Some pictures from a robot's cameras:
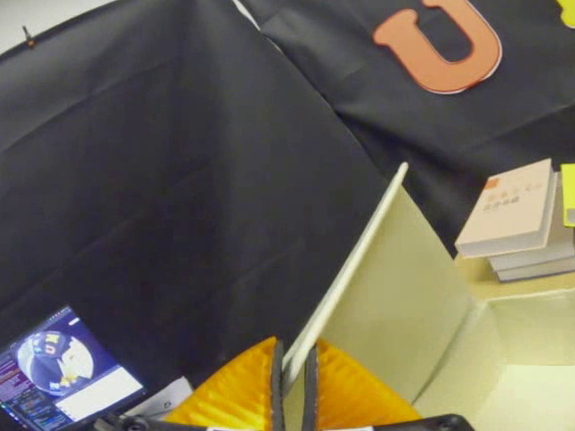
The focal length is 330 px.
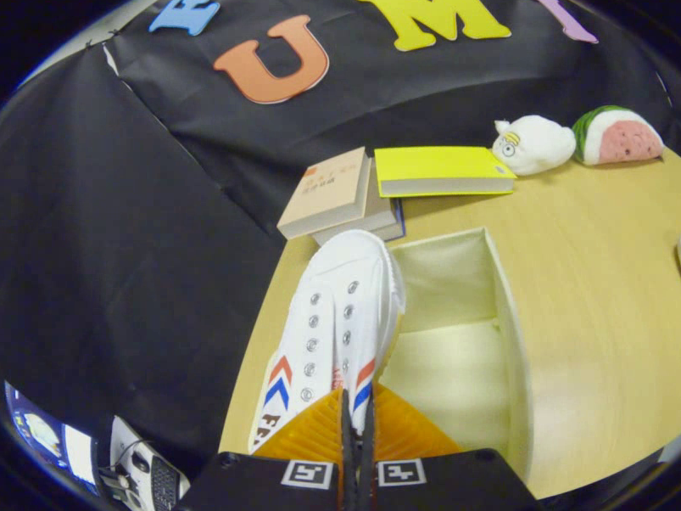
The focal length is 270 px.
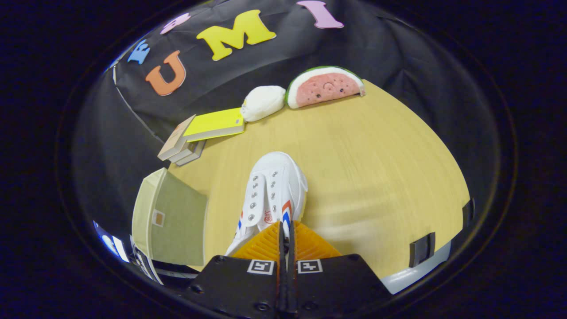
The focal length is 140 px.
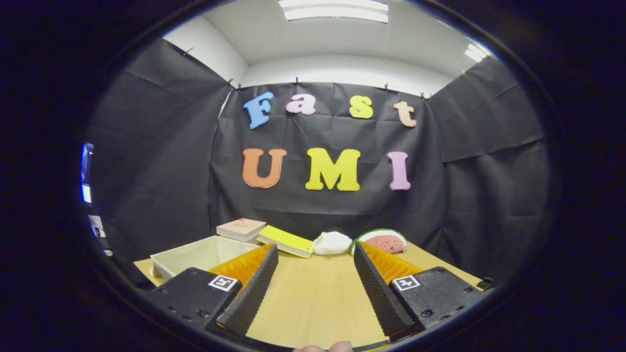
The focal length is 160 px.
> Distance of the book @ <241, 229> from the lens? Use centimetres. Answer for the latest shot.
48 centimeters
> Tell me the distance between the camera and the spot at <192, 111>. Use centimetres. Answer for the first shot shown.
94 centimeters
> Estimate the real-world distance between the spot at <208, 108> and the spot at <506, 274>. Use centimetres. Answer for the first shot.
96 centimeters
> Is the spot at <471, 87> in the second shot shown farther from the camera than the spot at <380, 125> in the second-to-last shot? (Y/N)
Y
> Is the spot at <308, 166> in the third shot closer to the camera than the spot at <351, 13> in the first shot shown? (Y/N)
Y
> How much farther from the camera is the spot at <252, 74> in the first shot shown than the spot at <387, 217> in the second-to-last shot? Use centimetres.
88 centimeters
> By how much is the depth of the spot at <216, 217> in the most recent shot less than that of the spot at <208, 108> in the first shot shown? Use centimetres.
28 centimeters
